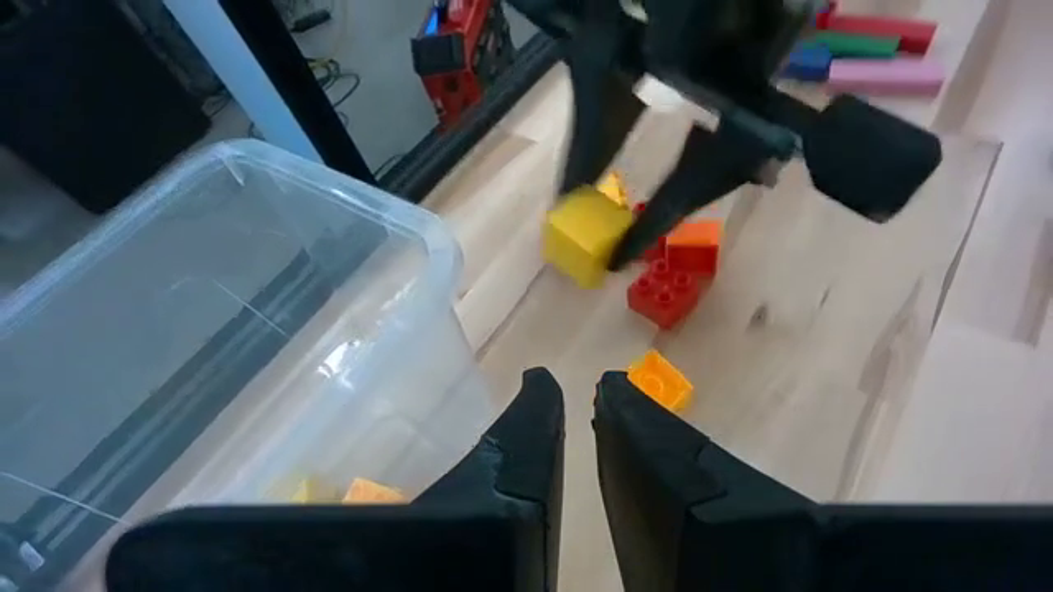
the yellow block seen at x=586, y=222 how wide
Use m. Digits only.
0.033
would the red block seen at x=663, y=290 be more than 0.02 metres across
yes
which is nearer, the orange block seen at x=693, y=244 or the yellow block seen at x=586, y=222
yellow block
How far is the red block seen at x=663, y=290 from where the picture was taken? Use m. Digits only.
0.320
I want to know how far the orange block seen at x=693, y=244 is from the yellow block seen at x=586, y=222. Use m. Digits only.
0.115
